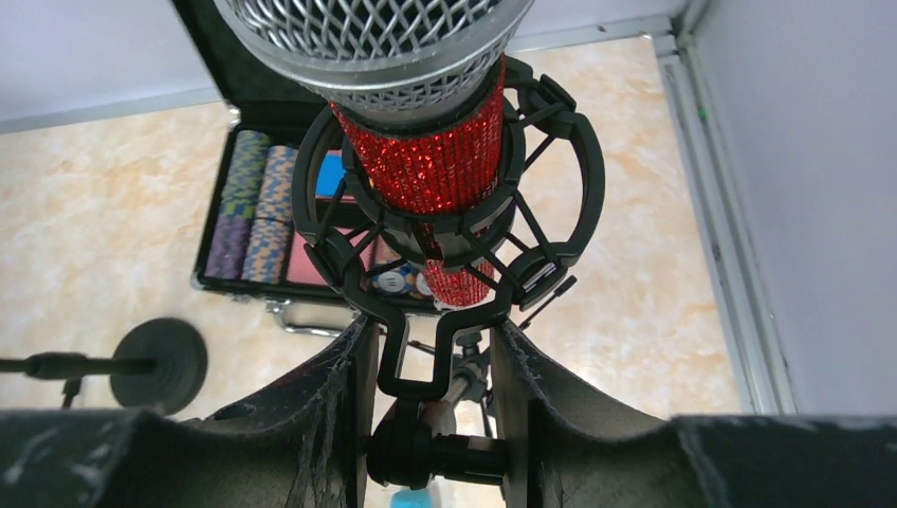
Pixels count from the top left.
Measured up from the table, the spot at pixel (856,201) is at 12.1cm.
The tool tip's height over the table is 34.5cm.
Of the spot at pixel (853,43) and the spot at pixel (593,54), the spot at pixel (853,43) is higher.
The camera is 49.3cm above the table.
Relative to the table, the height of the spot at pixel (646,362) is 0.0cm.
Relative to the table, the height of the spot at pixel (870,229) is 12.5cm.
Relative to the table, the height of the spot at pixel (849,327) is 7.3cm.
